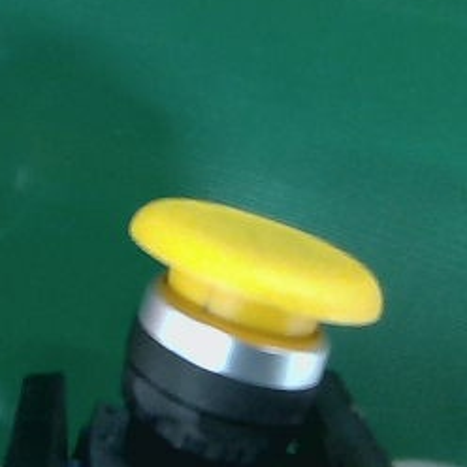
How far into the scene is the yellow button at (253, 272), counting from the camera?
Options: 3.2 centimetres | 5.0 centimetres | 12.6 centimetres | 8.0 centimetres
12.6 centimetres
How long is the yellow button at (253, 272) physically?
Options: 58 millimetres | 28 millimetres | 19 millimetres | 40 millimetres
40 millimetres
